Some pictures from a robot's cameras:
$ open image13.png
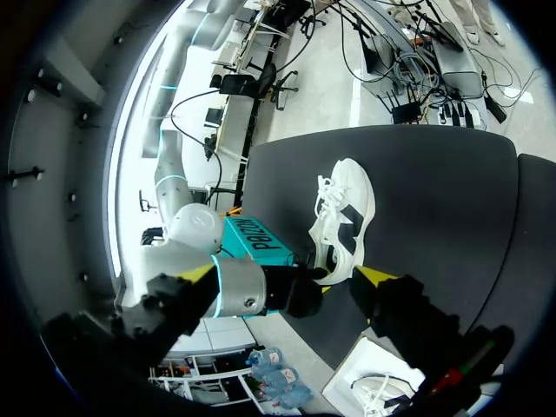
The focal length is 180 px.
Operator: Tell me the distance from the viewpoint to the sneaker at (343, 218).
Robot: Roughly 0.36 m
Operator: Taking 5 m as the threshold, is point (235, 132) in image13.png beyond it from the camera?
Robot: No
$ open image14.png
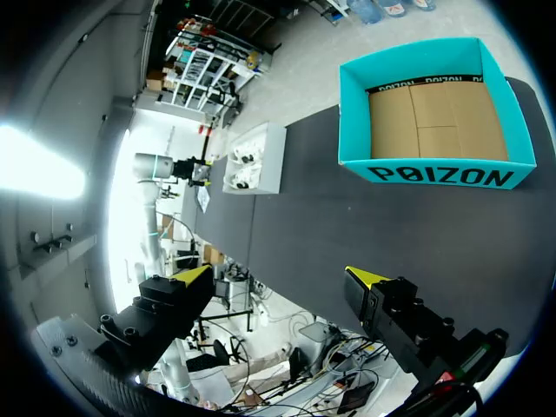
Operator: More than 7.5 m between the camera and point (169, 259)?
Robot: No
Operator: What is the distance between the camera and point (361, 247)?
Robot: Roughly 0.44 m
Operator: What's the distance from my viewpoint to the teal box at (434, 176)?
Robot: Roughly 0.26 m
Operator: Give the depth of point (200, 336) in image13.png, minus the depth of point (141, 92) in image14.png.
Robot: -1.18 m
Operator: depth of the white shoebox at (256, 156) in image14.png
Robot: Roughly 0.83 m
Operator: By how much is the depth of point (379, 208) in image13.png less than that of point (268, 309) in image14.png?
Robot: 1.54 m
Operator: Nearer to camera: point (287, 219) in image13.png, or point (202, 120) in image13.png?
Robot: Point (287, 219) in image13.png
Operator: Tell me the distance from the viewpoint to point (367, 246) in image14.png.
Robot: Roughly 0.42 m
